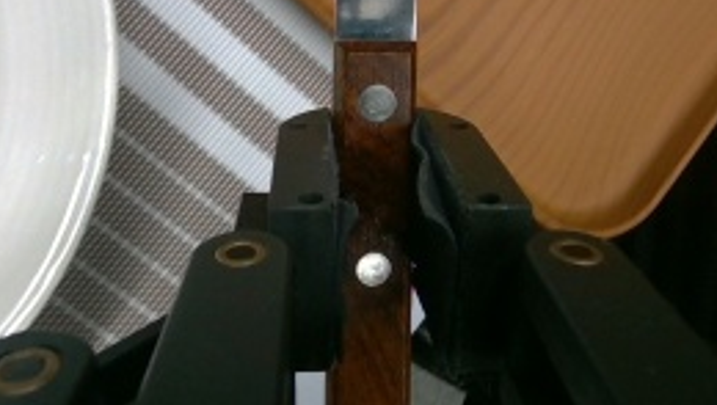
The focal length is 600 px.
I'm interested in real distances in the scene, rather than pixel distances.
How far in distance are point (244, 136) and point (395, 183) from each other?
3.83 inches

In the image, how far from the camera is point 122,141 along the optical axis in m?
0.178

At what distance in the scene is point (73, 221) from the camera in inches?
5.72

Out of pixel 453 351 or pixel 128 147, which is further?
pixel 128 147

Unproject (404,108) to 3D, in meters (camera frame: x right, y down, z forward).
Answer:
(0.007, -0.016, 0.100)

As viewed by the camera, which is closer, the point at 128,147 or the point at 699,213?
the point at 128,147

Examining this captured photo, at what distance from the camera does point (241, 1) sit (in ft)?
0.605

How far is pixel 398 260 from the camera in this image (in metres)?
0.100

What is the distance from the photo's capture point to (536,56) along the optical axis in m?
0.210

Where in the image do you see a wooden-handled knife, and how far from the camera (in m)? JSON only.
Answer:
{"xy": [373, 196], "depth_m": 0.101}

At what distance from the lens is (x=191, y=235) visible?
186 mm

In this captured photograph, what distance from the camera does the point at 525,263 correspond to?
0.076 meters

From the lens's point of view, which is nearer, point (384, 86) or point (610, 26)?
point (384, 86)

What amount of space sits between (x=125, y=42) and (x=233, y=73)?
3.3 cm

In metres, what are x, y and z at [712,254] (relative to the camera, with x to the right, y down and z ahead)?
(0.148, 0.022, 0.257)

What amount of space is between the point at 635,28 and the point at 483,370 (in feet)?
0.593

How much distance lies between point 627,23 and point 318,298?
19.0 centimetres

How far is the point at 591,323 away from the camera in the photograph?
64mm
